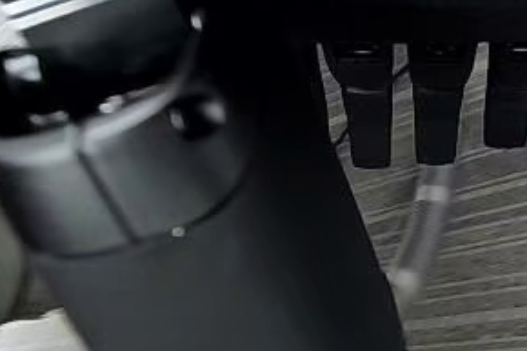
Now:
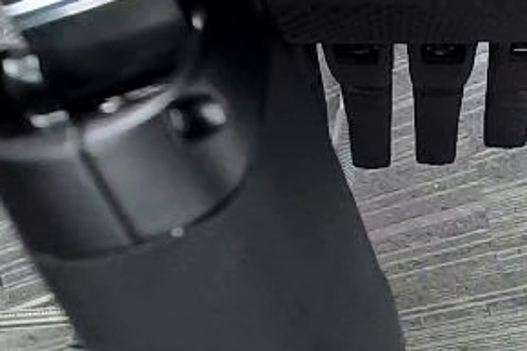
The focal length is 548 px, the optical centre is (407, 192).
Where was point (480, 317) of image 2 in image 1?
out of view
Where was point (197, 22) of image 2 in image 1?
on the gripper
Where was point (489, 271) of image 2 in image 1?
out of view
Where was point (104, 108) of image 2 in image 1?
on the gripper
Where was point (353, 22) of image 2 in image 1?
on the gripper
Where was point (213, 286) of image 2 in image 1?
on the gripper
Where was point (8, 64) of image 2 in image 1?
on the gripper
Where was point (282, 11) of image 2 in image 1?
on the gripper
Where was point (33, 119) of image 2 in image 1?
on the gripper
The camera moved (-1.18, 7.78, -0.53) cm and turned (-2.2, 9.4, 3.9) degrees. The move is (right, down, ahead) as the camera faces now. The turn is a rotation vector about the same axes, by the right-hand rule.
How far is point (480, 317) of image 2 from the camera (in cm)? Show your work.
In image 1: out of view, so can't triangulate
Depth: about 60.9 cm
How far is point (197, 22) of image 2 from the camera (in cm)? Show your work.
In image 1: it moves with the camera, so can't triangulate
Depth: about 5.2 cm
